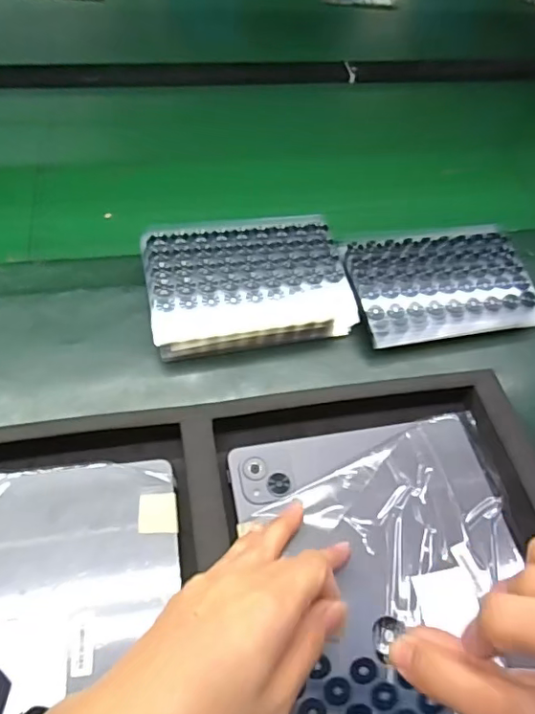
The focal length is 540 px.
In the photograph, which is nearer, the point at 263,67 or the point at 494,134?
the point at 263,67

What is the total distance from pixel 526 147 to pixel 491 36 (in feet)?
0.862

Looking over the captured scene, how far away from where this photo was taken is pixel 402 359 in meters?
0.434

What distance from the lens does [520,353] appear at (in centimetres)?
44.8

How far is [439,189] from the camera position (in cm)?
146.5

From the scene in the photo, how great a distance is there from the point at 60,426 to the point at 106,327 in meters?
0.102

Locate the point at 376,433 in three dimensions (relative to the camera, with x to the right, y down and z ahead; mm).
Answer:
(74, 52, 368)

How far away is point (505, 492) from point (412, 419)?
7.4cm

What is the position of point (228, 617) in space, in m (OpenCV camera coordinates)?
(-0.016, 0.108, 0.221)

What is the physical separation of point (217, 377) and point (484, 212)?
1256 millimetres

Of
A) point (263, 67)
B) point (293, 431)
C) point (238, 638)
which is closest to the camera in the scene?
point (238, 638)

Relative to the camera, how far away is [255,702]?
20.7 centimetres

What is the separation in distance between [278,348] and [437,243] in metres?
0.165

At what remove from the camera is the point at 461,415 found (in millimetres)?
383

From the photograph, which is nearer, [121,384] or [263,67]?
[121,384]

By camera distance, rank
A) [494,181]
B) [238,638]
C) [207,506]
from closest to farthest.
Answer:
[238,638] < [207,506] < [494,181]

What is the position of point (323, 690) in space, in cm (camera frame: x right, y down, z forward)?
(2.8, 16.7, 26.9)

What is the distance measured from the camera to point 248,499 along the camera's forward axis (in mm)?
336

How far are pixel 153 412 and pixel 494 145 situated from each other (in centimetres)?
130.7

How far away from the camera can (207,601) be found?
0.230 m

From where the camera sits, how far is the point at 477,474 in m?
0.361

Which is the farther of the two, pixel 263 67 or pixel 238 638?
pixel 263 67

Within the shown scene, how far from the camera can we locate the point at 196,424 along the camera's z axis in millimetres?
345
